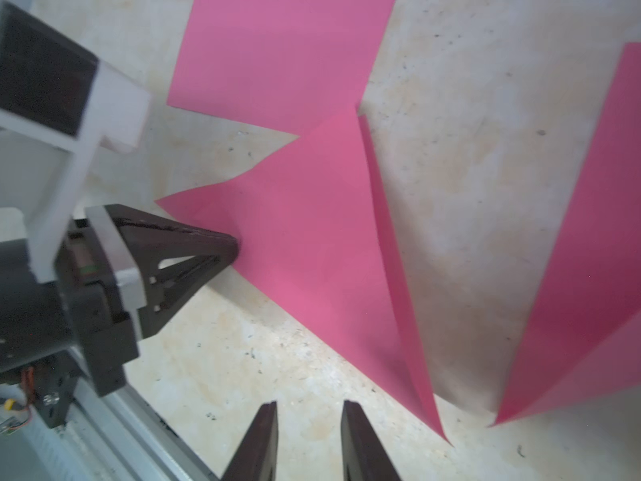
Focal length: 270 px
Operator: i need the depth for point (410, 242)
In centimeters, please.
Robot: 16.1
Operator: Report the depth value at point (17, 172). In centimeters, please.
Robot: 9.9
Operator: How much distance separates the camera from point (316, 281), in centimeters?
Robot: 18.0
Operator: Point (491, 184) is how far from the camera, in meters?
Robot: 0.149
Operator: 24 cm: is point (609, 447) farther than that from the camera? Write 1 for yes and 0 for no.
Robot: 0
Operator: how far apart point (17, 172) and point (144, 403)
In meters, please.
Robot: 0.219
